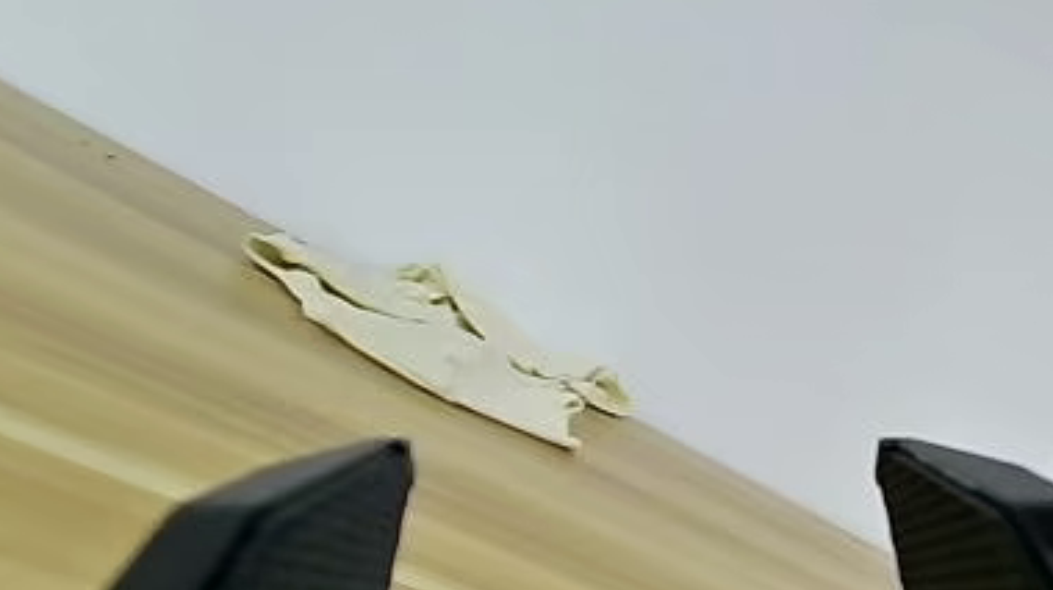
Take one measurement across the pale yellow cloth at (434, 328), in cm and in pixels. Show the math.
Physical size ≈ 23.8 cm
Endpoints: (270, 232), (578, 413)
Apparent size = √((578 - 270)² + (413 - 232)²) = 357 px
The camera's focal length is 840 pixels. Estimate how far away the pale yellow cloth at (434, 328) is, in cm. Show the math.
Distance from the camera = focal length × physical size / apparent size = 840 × 23.8 / 357 = 56.0 cm
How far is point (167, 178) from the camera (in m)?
0.539
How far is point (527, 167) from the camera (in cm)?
59.1
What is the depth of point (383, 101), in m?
0.556
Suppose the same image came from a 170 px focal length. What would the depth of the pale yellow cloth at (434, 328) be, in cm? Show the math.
Distance from the camera = focal length × physical size / apparent size = 170 × 23.8 / 357 = 11.3 cm
